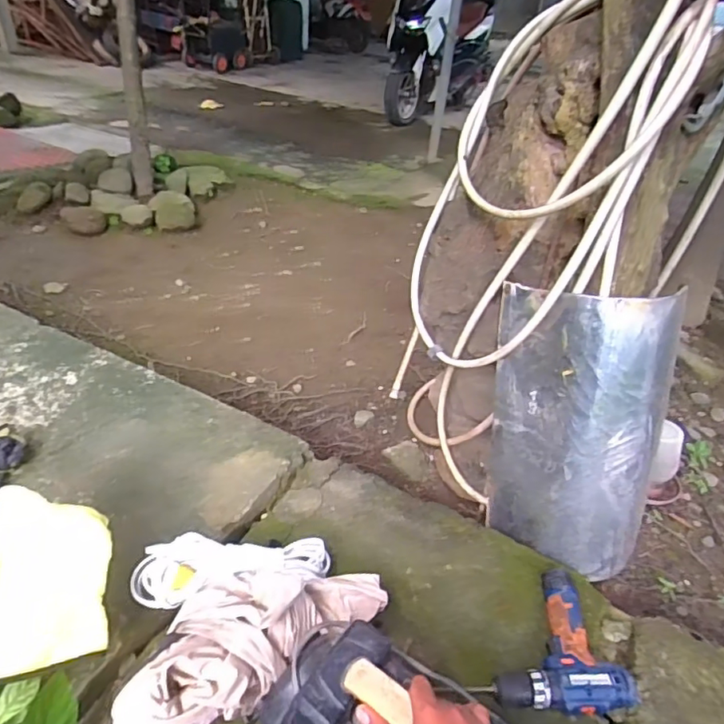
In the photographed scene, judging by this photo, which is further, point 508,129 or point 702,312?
point 702,312

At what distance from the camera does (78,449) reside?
3.494ft

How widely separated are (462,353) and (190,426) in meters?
0.577

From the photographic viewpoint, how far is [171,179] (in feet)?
8.383

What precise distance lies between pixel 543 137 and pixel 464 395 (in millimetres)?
536

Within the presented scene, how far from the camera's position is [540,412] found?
0.968 m

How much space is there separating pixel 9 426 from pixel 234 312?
87.4 cm

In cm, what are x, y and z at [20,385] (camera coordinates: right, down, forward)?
(-73.2, 4.9, 119.5)

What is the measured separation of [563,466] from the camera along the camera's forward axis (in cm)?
96.1

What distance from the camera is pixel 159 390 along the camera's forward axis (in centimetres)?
120.8

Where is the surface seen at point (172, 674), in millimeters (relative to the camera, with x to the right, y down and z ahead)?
(-210, 348, 633)

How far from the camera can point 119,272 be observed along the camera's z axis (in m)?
2.055

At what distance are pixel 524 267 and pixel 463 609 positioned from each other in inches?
23.96

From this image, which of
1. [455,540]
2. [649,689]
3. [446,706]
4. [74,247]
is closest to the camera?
[446,706]

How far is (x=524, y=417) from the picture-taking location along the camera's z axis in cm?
98.4

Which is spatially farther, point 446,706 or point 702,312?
point 702,312

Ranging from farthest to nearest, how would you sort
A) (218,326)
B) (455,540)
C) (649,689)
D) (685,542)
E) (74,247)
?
(74,247), (218,326), (685,542), (455,540), (649,689)

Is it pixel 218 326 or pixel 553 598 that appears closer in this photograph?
pixel 553 598

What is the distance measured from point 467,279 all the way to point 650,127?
412 mm

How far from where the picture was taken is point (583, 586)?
3.039ft

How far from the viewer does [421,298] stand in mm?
1141

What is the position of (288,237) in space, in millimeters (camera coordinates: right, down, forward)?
(-322, -552, 2384)

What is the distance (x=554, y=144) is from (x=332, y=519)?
0.783m
